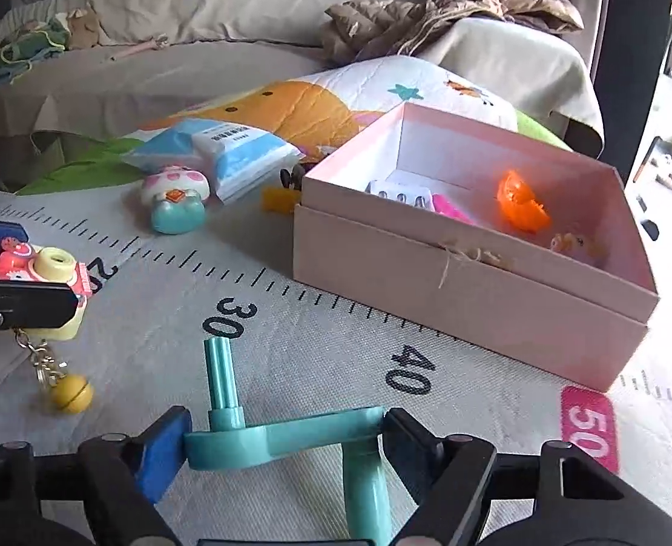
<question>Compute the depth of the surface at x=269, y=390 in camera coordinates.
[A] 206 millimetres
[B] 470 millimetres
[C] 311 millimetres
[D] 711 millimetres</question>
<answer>[A] 206 millimetres</answer>
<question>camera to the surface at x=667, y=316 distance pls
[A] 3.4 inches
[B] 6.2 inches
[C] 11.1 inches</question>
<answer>[C] 11.1 inches</answer>
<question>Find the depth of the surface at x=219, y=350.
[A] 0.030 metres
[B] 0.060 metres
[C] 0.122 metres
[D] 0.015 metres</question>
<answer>[C] 0.122 metres</answer>
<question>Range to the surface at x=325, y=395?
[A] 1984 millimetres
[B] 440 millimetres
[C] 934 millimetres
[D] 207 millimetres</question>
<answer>[D] 207 millimetres</answer>
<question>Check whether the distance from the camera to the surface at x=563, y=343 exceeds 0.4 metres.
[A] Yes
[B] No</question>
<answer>[B] No</answer>
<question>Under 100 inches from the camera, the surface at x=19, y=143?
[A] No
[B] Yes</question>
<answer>[B] Yes</answer>
